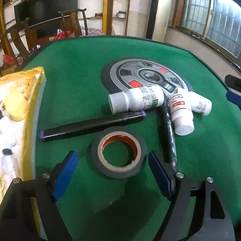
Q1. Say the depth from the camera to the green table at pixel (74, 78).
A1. ~21.8cm

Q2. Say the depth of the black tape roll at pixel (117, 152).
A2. ~13.4cm

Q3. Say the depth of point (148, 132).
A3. ~15.6cm

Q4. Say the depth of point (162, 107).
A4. ~16.9cm

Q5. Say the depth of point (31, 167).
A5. ~9.3cm

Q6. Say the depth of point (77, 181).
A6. ~10.7cm

